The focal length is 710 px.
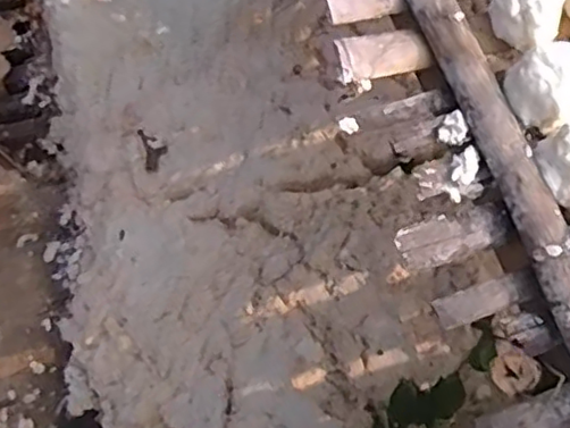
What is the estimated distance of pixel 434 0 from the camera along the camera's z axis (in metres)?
0.680

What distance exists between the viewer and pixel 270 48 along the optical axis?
4.448 feet

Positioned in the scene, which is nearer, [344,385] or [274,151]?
[344,385]

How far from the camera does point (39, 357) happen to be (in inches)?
52.24

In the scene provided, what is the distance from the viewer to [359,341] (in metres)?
1.180

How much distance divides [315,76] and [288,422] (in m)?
0.606

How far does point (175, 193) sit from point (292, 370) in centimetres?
38.8

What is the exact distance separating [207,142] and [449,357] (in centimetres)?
57.7

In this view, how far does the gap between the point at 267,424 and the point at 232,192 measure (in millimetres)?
409

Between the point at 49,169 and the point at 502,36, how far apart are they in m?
1.016

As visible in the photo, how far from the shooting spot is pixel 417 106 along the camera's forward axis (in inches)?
26.35

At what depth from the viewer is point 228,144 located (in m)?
1.314

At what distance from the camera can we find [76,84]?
146.9cm

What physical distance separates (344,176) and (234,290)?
28.1 cm

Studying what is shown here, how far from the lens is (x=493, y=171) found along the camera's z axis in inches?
24.80

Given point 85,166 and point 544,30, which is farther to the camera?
point 85,166

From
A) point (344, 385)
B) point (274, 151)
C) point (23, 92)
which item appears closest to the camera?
point (344, 385)

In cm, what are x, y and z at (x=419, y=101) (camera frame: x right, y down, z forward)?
(12.8, -10.7, 67.0)

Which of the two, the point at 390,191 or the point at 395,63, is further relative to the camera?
the point at 390,191

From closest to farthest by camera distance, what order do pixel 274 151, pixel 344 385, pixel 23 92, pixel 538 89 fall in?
pixel 538 89
pixel 344 385
pixel 274 151
pixel 23 92

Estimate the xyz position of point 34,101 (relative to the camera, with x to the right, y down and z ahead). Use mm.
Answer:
(-511, -230, 1489)

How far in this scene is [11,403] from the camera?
1.303 meters

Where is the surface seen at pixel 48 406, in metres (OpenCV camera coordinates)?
(-0.419, 0.342, 1.301)
